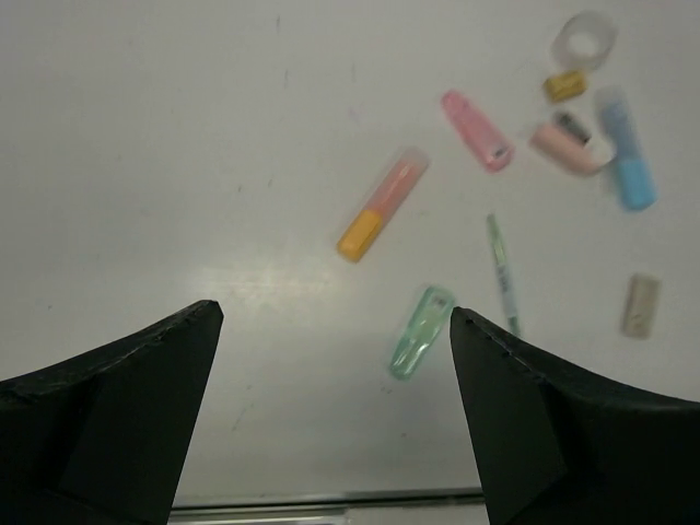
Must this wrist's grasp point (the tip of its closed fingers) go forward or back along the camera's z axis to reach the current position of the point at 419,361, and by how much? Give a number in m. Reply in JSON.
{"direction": "forward", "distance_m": 0.220}

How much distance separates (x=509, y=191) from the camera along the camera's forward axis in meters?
0.39

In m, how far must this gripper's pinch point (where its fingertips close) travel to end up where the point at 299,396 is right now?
0.24

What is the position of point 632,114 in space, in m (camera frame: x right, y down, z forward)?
(0.271, -0.146, 0.408)

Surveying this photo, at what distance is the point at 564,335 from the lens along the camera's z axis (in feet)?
1.25

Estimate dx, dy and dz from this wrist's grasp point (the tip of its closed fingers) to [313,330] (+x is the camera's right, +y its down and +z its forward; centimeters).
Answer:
(-2.6, 3.9, 22.5)

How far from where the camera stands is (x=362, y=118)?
40.0 centimetres

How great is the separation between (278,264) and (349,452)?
17.2cm

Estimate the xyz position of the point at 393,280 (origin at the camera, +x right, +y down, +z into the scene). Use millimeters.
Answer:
(38, 12, 381)

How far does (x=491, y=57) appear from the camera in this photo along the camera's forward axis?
0.41 m

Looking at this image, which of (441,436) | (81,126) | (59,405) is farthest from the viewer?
(81,126)

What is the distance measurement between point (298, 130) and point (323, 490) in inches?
12.48

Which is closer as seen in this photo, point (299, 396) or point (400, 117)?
point (299, 396)

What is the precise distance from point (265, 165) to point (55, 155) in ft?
0.63

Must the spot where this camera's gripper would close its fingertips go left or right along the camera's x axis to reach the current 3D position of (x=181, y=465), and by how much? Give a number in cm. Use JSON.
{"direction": "left", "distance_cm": 4.2}

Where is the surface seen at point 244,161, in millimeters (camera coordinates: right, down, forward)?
(-96, -96, 392)

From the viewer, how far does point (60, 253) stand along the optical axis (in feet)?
1.24

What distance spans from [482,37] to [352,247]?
24.6 centimetres

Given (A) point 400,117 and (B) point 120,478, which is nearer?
(B) point 120,478

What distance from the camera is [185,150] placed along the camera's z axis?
1.284ft

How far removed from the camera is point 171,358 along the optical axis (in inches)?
4.43

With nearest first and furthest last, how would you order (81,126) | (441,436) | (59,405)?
1. (59,405)
2. (441,436)
3. (81,126)

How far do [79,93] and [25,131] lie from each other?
59mm

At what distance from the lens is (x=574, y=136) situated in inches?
14.95

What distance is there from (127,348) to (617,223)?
0.42 metres

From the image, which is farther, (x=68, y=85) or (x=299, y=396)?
(x=68, y=85)

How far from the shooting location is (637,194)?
38.1 centimetres
